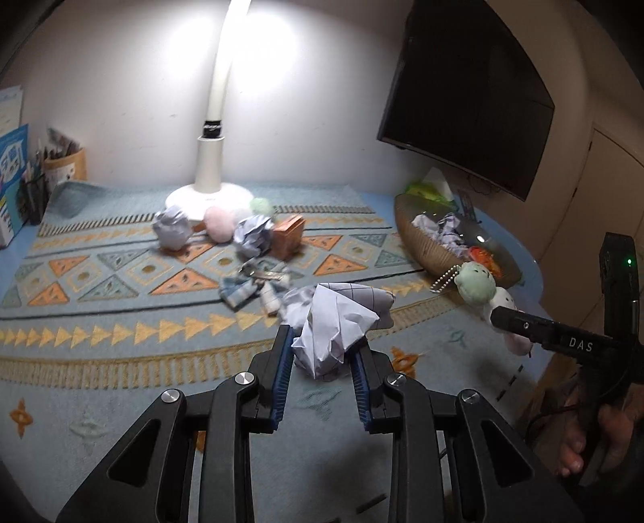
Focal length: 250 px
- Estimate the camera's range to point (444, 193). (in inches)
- About 23.4 in from the camera.
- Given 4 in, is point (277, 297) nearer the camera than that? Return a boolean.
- False
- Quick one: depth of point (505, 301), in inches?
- Point (505, 301) sits about 6.2 in away.
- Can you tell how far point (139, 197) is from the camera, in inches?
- 14.4 in, roughly.
